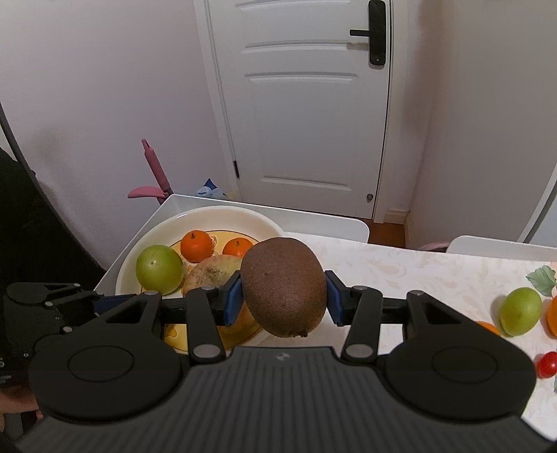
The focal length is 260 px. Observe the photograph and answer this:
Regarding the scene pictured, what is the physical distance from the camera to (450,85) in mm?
656

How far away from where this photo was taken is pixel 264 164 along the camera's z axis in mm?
1374

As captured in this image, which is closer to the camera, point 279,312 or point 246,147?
point 279,312

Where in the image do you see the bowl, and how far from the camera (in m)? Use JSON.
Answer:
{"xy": [251, 218], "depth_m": 0.316}

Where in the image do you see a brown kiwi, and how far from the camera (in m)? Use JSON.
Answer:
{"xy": [284, 286], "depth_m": 0.112}

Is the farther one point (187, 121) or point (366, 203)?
point (366, 203)

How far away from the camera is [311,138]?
46.97 inches

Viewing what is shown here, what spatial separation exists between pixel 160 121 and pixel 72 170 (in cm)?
42.7

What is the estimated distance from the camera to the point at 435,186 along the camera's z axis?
2.842 feet

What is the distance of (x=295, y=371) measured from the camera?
5.0 centimetres

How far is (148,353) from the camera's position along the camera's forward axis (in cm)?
5.1

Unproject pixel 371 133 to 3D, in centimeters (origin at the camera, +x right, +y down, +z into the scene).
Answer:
(40.3, -36.2, 108.2)

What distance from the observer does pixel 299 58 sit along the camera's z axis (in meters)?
0.948

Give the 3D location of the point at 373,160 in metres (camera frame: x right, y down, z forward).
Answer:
(0.433, -0.254, 1.169)

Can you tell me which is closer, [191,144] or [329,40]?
[329,40]

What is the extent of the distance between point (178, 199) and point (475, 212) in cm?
63.9

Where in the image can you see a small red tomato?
[547,364]

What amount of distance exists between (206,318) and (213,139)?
131.6 cm

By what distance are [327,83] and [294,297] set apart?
1.076 m

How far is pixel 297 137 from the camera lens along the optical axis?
3.969 ft

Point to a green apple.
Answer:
(520, 310)
